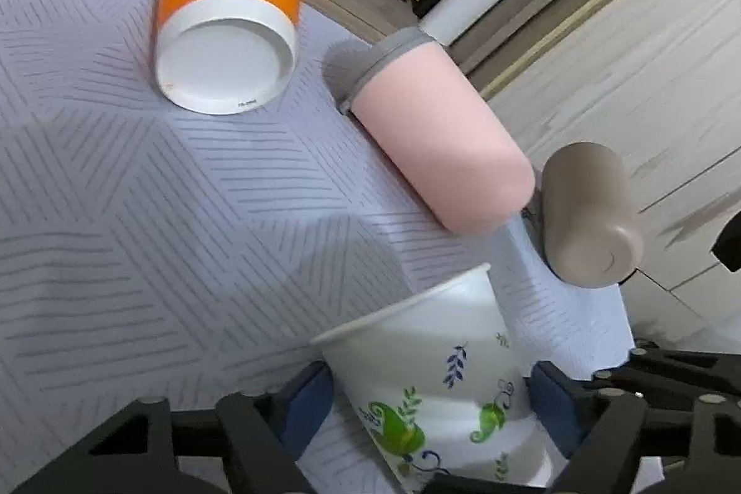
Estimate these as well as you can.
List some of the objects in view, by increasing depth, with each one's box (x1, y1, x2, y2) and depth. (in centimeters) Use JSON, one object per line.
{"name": "pink cup", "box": [340, 28, 535, 235], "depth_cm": 22.5}
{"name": "beige cup", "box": [541, 142, 644, 288], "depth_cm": 30.7}

